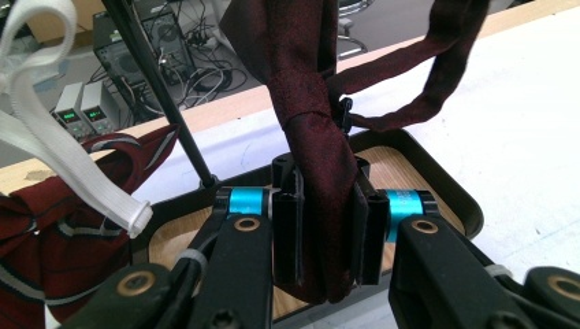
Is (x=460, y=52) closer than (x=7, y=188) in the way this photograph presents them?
Yes

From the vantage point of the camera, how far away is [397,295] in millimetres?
72

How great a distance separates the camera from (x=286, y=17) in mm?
79

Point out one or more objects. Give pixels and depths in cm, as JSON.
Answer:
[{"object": "dark red necktie", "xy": [311, 103], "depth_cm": 8.0}, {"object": "white elastic strap", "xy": [43, 130], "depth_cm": 9.6}]

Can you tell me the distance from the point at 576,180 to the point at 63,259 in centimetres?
31.7

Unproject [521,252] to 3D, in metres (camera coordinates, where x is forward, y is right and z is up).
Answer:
(0.181, 0.142, -0.054)

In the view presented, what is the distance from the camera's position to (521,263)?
177 mm

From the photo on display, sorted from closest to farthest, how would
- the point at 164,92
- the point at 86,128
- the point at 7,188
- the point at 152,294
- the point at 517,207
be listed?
1. the point at 152,294
2. the point at 164,92
3. the point at 517,207
4. the point at 7,188
5. the point at 86,128

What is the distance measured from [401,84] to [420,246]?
27.2 centimetres

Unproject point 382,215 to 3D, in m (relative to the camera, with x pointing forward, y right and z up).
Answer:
(0.075, 0.023, -0.013)

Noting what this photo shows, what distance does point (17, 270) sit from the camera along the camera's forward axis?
116mm

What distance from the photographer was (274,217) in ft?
0.258

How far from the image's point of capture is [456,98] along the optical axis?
0.917ft

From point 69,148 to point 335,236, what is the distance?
97 mm

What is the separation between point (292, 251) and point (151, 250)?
156mm

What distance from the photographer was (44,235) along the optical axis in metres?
0.122

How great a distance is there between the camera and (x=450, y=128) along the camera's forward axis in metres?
0.255

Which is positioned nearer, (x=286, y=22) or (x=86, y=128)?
(x=286, y=22)
